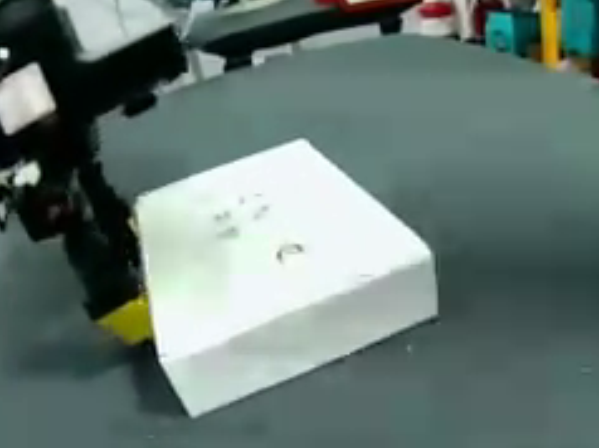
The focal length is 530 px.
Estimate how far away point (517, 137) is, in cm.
46.6
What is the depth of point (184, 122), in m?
0.693
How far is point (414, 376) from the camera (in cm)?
25.4
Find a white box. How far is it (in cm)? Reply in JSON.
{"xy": [278, 270], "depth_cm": 26.9}
